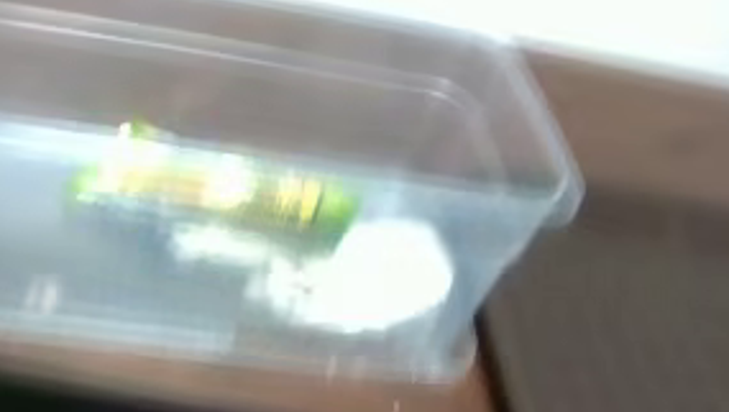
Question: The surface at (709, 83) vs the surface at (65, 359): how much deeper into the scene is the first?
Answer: 39.5 cm.

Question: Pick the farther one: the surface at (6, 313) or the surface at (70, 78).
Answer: The surface at (70, 78) is more distant.

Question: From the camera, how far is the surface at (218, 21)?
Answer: 37.4 cm, roughly.

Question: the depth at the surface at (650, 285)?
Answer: Close to 47.7 cm.

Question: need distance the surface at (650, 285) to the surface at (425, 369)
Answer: Somewhere around 16.7 cm.

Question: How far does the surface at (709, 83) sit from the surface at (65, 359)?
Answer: 57.3 cm or so.

